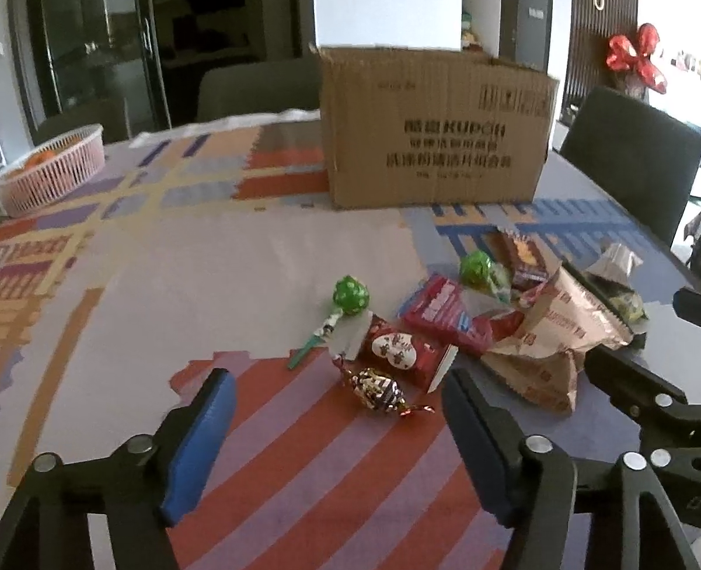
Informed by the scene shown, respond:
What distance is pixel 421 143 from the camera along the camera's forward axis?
304mm

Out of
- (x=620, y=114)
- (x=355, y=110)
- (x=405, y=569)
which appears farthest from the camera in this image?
(x=620, y=114)

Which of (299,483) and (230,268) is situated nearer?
(299,483)

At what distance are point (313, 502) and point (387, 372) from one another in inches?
3.32

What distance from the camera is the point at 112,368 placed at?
20.2cm

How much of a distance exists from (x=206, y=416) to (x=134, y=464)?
0.026 m

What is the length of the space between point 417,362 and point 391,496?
73 millimetres

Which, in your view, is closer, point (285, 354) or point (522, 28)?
point (285, 354)

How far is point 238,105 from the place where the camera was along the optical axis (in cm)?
74.8

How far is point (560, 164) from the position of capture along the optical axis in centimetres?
46.4

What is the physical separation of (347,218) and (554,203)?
248 millimetres

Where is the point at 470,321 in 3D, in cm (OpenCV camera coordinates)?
(7.5, 2.3, 21.6)

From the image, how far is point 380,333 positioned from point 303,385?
5.3cm

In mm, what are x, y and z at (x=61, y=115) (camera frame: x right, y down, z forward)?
(-770, -452, 646)

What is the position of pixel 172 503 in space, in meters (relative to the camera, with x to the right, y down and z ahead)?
(-0.036, 0.045, 0.058)

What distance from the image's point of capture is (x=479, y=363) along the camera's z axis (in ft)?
0.682

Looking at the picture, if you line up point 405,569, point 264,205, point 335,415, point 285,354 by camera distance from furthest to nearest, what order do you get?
1. point 264,205
2. point 285,354
3. point 335,415
4. point 405,569

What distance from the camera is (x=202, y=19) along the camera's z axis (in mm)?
2316

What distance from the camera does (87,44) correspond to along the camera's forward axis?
106.4cm

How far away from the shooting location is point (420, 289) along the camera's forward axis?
242 mm

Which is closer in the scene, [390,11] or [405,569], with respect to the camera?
[405,569]

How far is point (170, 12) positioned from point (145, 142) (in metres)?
2.903

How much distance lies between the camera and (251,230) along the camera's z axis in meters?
0.326
